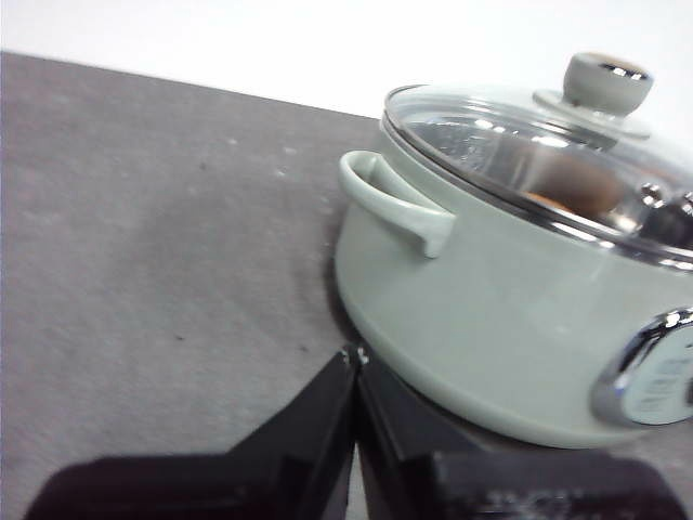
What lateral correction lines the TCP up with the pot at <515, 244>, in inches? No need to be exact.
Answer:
3 inches to the right or so.
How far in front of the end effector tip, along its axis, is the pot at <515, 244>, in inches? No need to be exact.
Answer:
4 inches in the pointing direction.
